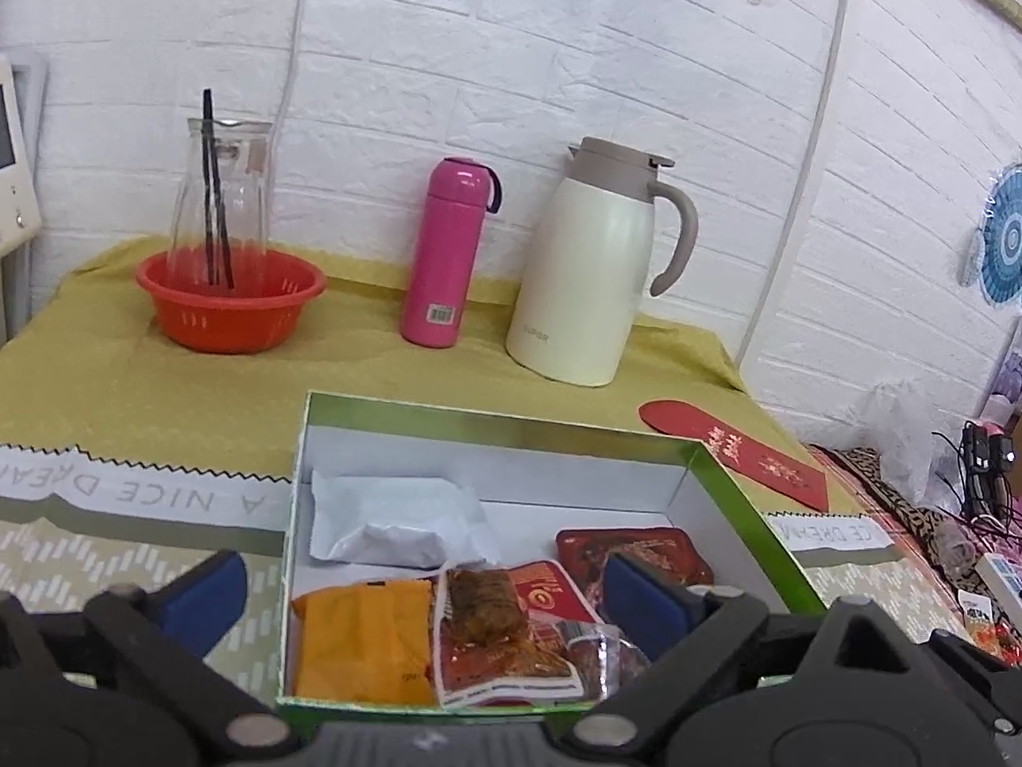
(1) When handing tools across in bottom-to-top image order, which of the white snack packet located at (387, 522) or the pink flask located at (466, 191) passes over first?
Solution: the white snack packet
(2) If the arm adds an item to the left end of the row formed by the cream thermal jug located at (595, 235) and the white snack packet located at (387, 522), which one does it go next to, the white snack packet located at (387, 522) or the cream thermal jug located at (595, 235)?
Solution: the white snack packet
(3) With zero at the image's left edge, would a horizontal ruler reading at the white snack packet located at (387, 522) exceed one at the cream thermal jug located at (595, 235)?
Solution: no
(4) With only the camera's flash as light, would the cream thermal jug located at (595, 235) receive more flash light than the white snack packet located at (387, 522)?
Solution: no
